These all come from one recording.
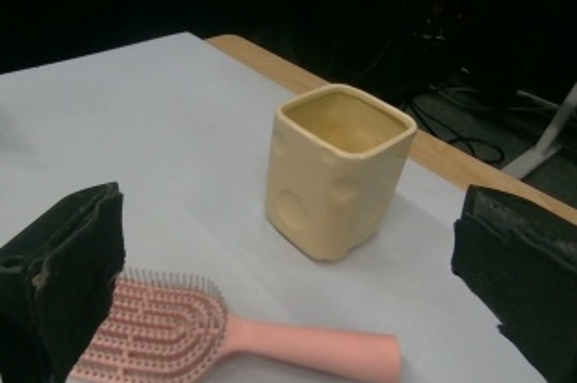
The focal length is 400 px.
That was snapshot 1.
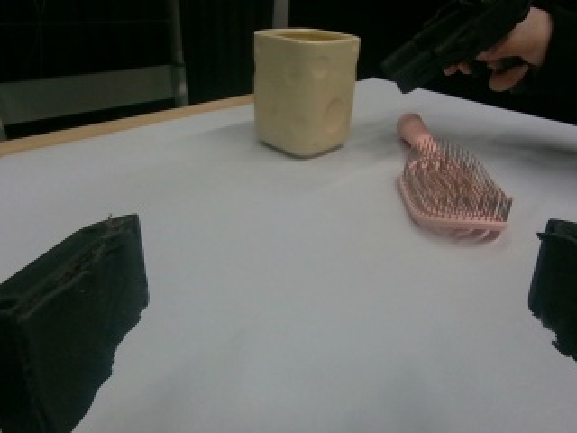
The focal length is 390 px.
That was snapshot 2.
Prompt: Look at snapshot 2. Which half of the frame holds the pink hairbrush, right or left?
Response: right

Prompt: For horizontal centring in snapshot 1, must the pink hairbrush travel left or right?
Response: right

